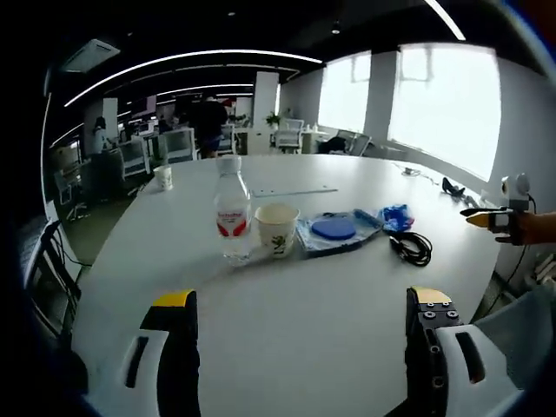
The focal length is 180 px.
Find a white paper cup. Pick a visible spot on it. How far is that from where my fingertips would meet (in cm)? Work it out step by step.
Where the fingertips would meet: at (291, 285), depth: about 12.4 cm
White paper cup: at (274, 232), depth: about 28.2 cm
Forward = object depth - fingertip depth = 28.2 - 12.4 = 15.8 cm
Right of the fingertips: about -2.8 cm
Down from the fingertips: about -2.3 cm
Straight-line distance = sqrt(forward^2 + right^2 + down^2) = sqrt(15.8^2 + (-2.8)^2 + (-2.3)^2) = 16.2 cm
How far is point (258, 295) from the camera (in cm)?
24.8
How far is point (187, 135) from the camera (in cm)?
198.1
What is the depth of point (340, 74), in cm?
312.2
